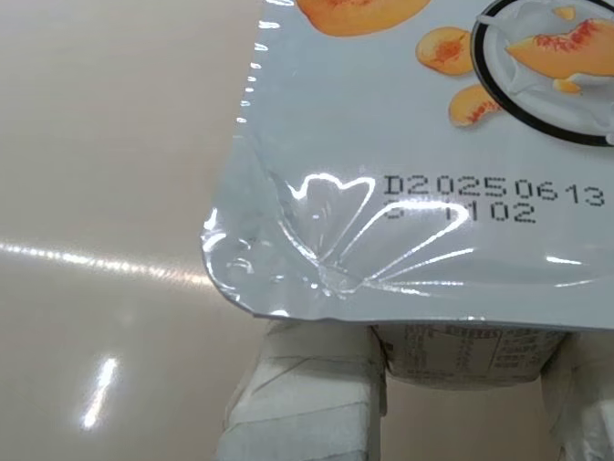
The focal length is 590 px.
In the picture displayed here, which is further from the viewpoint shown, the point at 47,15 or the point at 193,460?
the point at 47,15

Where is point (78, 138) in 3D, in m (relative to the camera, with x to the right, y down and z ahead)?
(-0.089, -0.037, 0.254)

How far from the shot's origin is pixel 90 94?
10.35 inches

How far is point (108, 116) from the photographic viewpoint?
256 millimetres

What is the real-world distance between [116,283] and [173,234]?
2.6 centimetres

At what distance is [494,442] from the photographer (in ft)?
0.561

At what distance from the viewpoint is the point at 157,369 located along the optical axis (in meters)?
0.206

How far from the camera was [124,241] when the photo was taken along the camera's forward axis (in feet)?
0.752

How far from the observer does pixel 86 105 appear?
261 millimetres

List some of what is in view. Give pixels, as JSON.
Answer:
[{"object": "cup", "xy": [456, 139]}]

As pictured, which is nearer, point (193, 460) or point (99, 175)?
point (193, 460)

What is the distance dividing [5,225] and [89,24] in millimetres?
98

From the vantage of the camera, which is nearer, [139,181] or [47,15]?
[139,181]

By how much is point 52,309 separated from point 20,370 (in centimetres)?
2.2

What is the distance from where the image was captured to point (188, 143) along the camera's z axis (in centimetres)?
24.2

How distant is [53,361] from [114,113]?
10.0 cm

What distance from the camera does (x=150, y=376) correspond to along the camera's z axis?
205mm

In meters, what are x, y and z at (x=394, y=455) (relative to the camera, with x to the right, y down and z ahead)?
(0.026, 0.068, 0.177)
